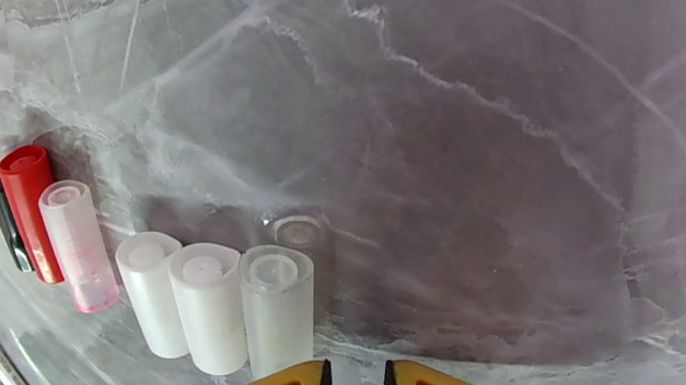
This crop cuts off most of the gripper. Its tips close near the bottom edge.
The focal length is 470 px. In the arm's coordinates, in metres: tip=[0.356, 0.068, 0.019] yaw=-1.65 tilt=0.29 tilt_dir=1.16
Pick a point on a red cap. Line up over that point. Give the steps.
Red cap: at (25, 170)
Going straight down, the gripper lands at: (378, 345)
Error right in the picture ≈ -0.090 m
Error up in the picture ≈ 0.039 m
Picture right, in the arm's axes = (cos(yaw), sin(yaw)) = (cos(-1.65), sin(-1.65)) = (-0.079, -0.997)
Picture up, in the arm's axes = (-sin(yaw), cos(yaw)) = (0.997, -0.079)
Move = error right * picture right + error up * picture up = -0.090 * (-0.079, -0.997) + 0.039 * (0.997, -0.079) = (0.046, 0.087) m
Target = tip + move = (0.356, 0.068) + (0.046, 0.087) = (0.402, 0.155) m
Length of the move = sqrt(0.046^2 + 0.087^2) = 0.098 m
Lined up before the move (within 0.02 m)? 0.098 >= 0.02, so no
